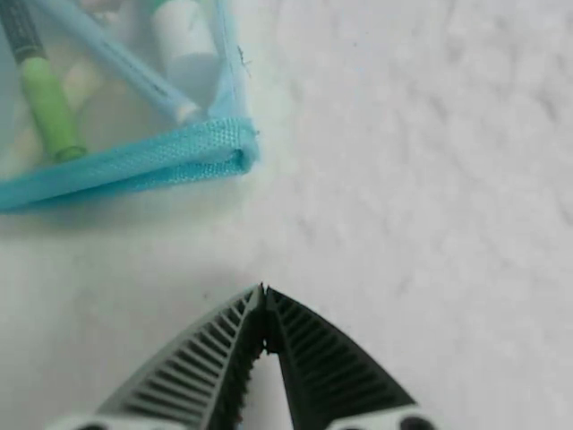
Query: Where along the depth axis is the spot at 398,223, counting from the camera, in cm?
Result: 16.1cm
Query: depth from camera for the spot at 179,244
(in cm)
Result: 17.1cm
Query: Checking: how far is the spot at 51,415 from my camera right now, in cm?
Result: 16.3cm
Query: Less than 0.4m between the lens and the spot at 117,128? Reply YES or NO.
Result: YES
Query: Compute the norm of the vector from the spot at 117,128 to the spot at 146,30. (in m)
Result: 0.050m
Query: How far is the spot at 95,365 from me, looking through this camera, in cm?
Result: 16.5cm
